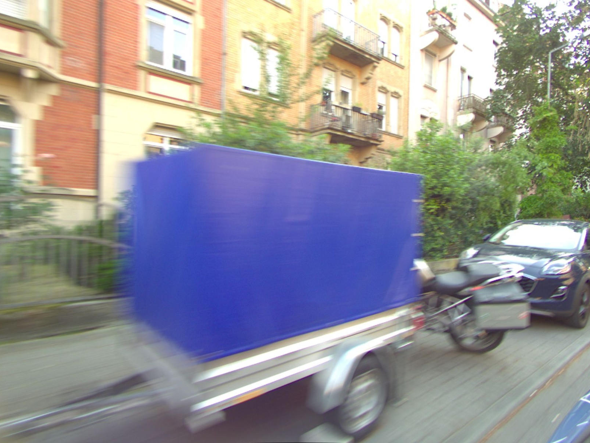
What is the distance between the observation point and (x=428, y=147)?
10033 millimetres

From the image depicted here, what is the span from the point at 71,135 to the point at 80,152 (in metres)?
0.45

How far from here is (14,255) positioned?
155 inches

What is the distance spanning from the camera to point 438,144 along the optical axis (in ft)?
31.6

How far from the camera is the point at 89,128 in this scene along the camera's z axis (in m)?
9.71

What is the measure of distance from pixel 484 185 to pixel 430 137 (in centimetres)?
257

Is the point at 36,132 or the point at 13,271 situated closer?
the point at 13,271

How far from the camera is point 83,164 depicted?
9.64 metres

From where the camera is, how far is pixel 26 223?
4071mm

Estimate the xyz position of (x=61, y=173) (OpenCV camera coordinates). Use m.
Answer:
(-5.92, -1.18, 9.35)

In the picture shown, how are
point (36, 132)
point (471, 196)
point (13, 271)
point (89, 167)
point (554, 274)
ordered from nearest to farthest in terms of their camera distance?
point (13, 271)
point (554, 274)
point (36, 132)
point (89, 167)
point (471, 196)

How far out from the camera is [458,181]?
9265 mm

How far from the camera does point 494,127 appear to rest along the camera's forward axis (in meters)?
24.8

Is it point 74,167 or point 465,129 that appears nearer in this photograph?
point 74,167

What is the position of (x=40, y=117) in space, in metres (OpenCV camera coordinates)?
(-6.24, -2.46, 9.01)

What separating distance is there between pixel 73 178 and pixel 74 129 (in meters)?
1.22

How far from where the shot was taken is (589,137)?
1622 centimetres

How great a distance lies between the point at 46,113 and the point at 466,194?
11.7m

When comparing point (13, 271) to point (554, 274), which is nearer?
point (13, 271)

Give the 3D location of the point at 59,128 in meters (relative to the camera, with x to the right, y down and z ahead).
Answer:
(-5.94, -2.26, 9.27)

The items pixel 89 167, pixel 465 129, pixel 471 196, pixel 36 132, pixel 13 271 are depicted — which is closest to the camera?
pixel 13 271

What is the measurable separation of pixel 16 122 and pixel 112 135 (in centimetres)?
217

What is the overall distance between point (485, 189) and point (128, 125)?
10890 millimetres
